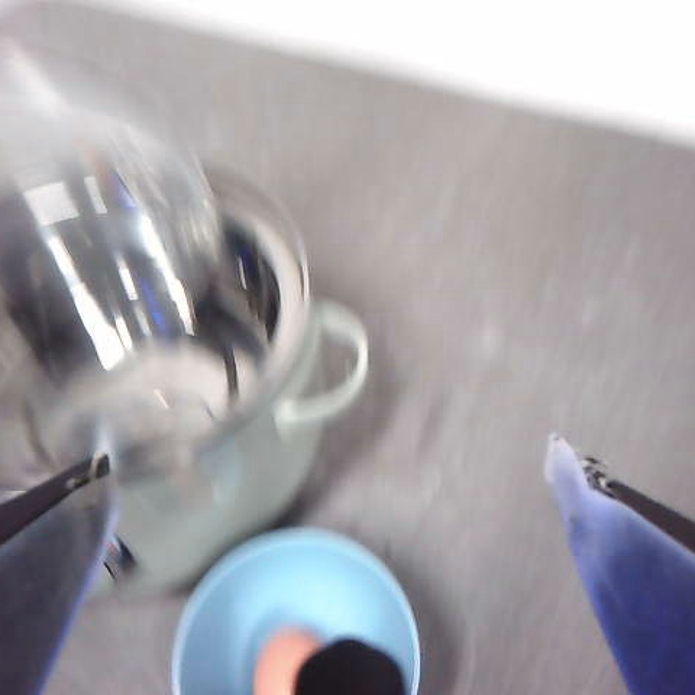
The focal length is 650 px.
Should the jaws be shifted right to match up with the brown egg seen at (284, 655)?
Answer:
No.
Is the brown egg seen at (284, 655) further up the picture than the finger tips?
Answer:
No.
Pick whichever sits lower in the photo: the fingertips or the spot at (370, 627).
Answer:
The spot at (370, 627).
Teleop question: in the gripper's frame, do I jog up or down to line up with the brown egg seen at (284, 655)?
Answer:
down
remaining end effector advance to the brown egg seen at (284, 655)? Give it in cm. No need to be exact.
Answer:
14
